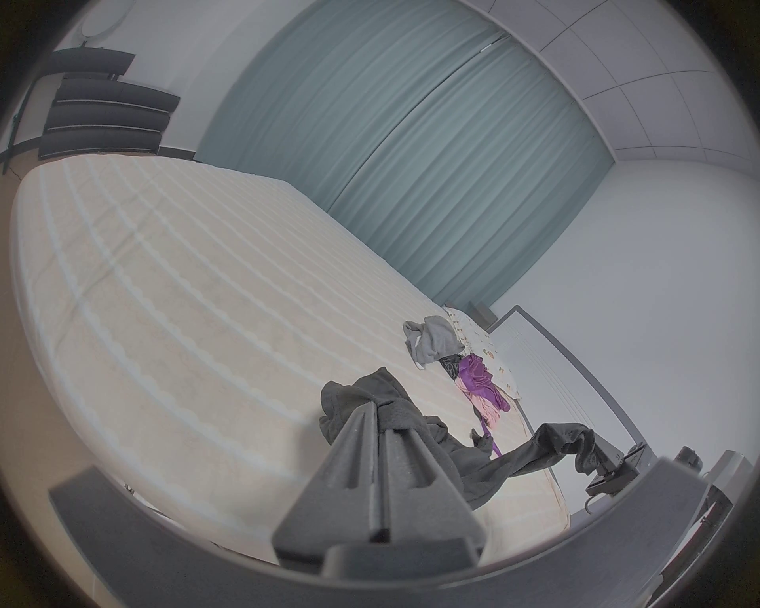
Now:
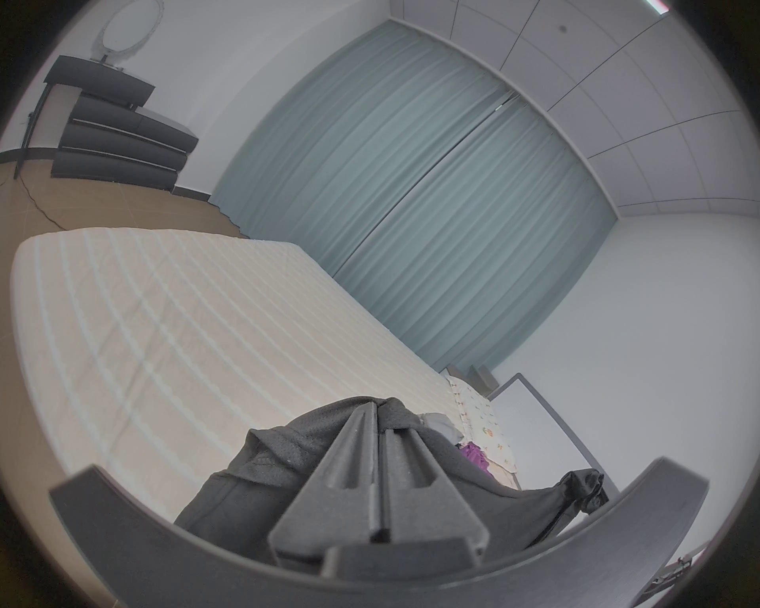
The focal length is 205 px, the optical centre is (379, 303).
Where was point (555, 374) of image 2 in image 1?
[554, 304]
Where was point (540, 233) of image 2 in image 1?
[536, 168]
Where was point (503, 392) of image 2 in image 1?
[502, 324]
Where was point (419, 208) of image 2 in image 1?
[410, 140]
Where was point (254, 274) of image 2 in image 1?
[246, 192]
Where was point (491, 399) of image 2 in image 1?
[489, 332]
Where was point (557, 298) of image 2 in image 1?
[554, 235]
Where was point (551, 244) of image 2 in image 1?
[547, 180]
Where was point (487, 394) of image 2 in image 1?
[486, 327]
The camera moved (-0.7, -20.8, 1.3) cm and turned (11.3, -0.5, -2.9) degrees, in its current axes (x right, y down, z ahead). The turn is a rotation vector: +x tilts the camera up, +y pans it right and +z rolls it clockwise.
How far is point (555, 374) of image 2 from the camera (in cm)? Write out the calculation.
Match in image 1: (554, 304)
Lens distortion: too large to triangulate
Depth ~ 116.8 cm
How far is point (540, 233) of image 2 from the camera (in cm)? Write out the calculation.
Match in image 1: (536, 168)
Lens distortion: too large to triangulate
Depth ~ 147.3 cm
